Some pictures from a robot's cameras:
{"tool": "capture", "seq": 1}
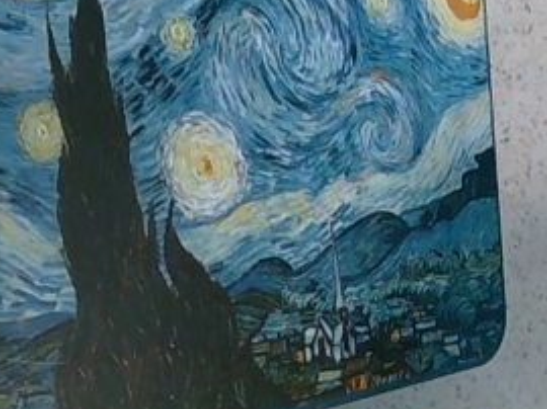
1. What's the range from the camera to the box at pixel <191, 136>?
0.175 metres
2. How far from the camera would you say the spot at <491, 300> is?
0.248 metres
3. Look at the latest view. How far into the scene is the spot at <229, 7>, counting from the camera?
0.186 metres
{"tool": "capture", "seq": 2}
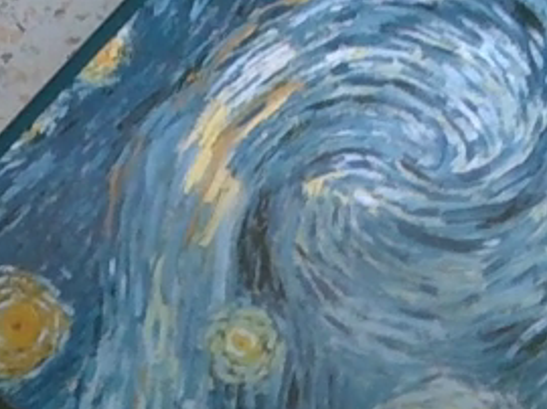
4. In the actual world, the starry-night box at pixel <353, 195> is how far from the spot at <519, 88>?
0.026 metres
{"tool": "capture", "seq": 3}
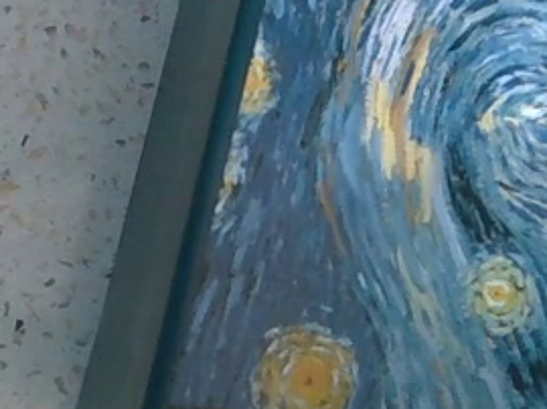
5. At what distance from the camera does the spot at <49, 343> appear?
0.151 metres
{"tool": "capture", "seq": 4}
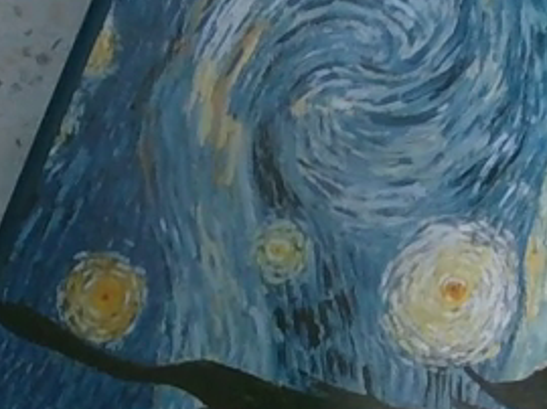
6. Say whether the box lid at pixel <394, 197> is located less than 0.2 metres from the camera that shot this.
yes
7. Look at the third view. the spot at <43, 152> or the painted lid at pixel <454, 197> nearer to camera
the painted lid at pixel <454, 197>
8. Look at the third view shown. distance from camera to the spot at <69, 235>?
0.157 metres
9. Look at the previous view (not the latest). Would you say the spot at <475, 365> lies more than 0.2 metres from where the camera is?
no
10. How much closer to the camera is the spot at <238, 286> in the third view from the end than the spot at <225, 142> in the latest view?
0.020 metres
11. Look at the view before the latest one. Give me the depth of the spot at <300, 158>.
0.094 metres
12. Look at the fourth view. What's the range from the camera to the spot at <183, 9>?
0.115 metres
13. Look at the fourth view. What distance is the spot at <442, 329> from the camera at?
0.129 metres
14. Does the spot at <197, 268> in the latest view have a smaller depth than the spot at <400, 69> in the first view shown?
yes
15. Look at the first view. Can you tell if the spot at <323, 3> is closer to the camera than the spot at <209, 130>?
no
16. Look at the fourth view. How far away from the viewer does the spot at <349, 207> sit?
0.123 metres
